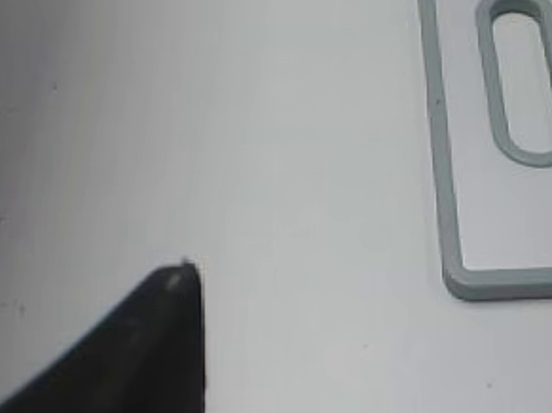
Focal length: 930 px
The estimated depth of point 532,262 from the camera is 37.5 cm.
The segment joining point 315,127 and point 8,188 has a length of 14.1 cm.
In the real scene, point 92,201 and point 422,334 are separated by 15.8 cm, point to point.
